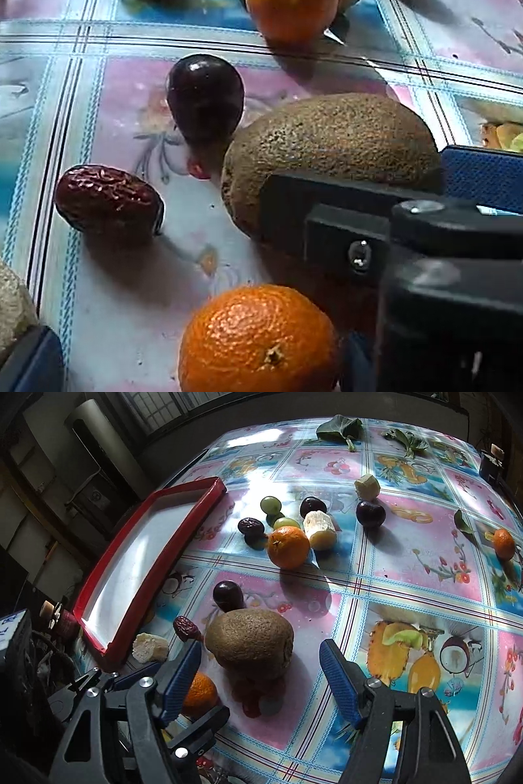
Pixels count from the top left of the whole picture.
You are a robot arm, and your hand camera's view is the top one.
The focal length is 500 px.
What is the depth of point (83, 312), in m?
0.13
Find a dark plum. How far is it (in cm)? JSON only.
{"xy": [204, 98], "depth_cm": 14.6}
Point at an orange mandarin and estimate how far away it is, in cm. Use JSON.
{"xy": [261, 360], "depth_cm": 9.5}
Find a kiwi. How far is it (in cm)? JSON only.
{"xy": [330, 150], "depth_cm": 11.9}
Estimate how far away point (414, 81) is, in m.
0.19
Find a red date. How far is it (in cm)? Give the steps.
Pixel: (111, 203)
Opposite edges: (58, 181), (161, 227)
Apparent span = √((161 - 58)² + (227 - 181)²) = 113 px
True span ≈ 3.0 cm
Depth = focal length · true span / apparent span = 500 · 3.0 / 113 = 13.3 cm
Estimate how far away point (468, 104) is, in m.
0.19
